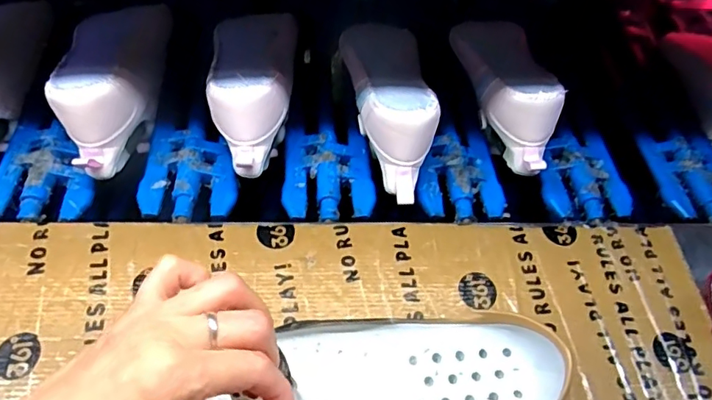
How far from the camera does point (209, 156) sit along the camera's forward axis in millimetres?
540

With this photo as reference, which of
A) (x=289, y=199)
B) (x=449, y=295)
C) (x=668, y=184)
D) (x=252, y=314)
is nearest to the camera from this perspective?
(x=252, y=314)

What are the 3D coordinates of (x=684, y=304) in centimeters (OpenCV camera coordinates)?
(28.5, 9.0, 45.5)

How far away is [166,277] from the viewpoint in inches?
10.08

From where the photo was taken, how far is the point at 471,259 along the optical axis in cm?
46.0

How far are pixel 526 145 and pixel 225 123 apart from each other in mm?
295

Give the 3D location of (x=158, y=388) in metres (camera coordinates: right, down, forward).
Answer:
(-0.078, 0.074, 0.206)

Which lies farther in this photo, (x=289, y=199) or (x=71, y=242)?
(x=289, y=199)

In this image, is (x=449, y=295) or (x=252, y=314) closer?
(x=252, y=314)

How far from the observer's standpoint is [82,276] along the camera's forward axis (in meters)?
0.414

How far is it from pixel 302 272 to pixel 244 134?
0.141 m

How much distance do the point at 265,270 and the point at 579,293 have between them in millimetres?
270

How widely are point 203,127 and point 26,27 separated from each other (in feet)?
0.744

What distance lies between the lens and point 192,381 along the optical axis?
212 mm

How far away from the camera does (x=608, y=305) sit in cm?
44.8

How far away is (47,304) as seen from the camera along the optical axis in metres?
0.400

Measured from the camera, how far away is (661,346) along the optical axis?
0.433 m

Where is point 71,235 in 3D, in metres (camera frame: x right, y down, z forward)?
(-0.235, 0.029, 0.434)

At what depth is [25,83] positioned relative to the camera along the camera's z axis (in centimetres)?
55.1

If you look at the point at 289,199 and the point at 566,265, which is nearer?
the point at 566,265

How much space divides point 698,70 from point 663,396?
44.5 centimetres

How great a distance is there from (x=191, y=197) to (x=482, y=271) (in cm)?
28.1

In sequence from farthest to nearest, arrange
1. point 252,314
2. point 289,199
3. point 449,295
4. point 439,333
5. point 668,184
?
1. point 668,184
2. point 289,199
3. point 449,295
4. point 439,333
5. point 252,314
